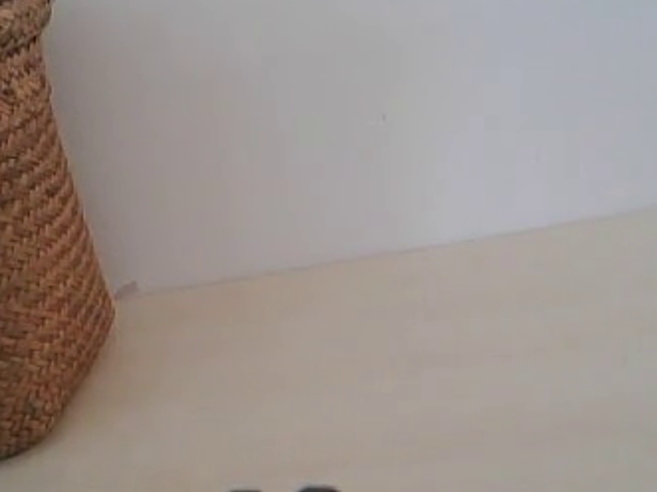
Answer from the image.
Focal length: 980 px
The extra depth of pixel (x=465, y=120) over pixel (x=18, y=139) is 13 cm.
The extra depth of pixel (x=185, y=328) over pixel (x=82, y=471) is 13 cm.
A string stretched from pixel (x=395, y=155) to pixel (x=193, y=328) would measure 17 cm.
In terms of distance to the camera, between pixel (x=395, y=155) and pixel (x=22, y=300) the larger belongs to pixel (x=395, y=155).
Pixel (x=193, y=328) has a depth from the camera of 63 cm.
